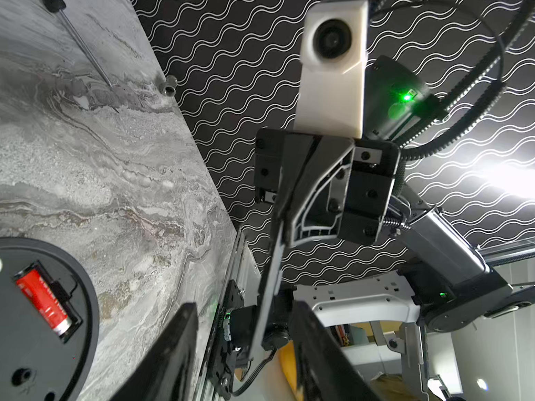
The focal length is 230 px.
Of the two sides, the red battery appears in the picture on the left.
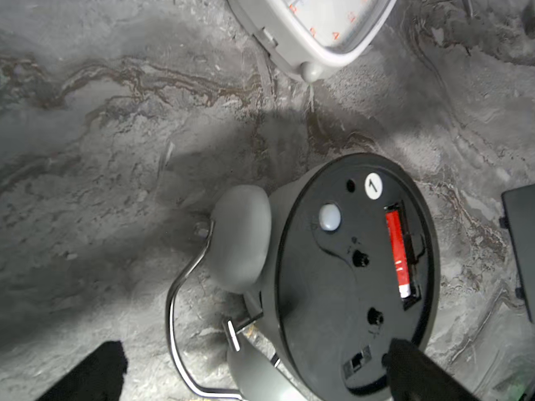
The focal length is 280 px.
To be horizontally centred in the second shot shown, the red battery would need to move left.
